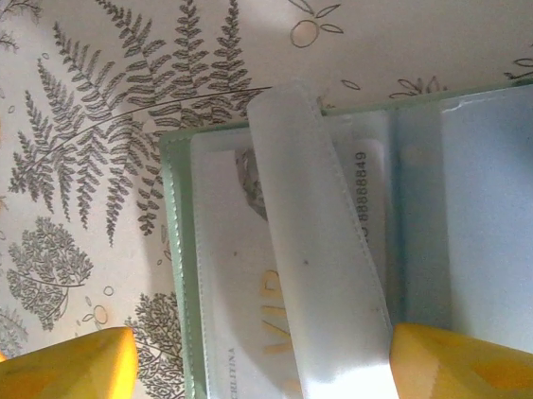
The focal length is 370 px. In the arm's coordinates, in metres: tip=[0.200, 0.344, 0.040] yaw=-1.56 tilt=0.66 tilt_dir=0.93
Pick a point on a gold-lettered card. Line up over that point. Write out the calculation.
Gold-lettered card: pixel (239, 356)
Where the gripper would land: (285, 328)
Error right in the image ~ -0.019 m
Error up in the image ~ -0.014 m
Image right, in the arm's axes = (cos(yaw), sin(yaw)) = (cos(-1.56), sin(-1.56)) = (0.011, -1.000)
Image up, in the arm's axes = (-sin(yaw), cos(yaw)) = (1.000, 0.011)
Move = error right * image right + error up * image up = -0.019 * (0.011, -1.000) + (-0.014) * (1.000, 0.011) = (-0.014, 0.019) m
Target = tip + move = (0.200, 0.344) + (-0.014, 0.019) = (0.186, 0.363) m
Length of the move = sqrt((-0.014)**2 + 0.019**2) = 0.024 m
Already lined up (within 0.02 m)? 0.024 >= 0.02, so no
